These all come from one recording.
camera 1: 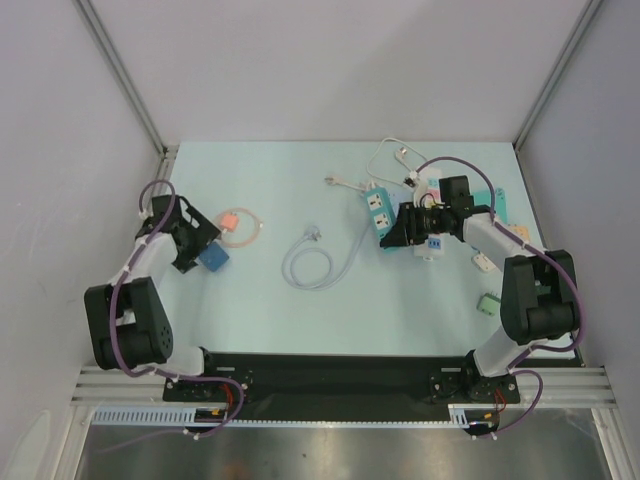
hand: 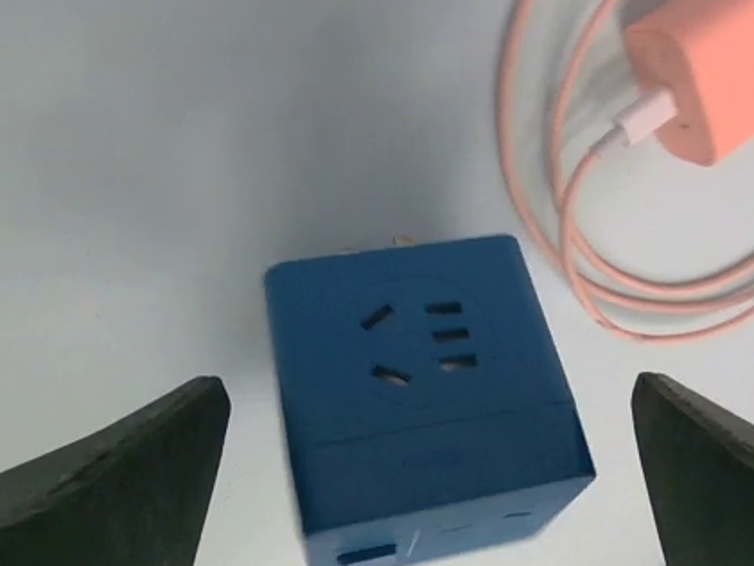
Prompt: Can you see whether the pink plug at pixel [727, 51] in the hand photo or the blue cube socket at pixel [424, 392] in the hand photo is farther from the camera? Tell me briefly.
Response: The pink plug is the more distant one.

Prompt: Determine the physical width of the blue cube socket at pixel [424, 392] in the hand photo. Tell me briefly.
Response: About 5.3 cm, judging by the image.

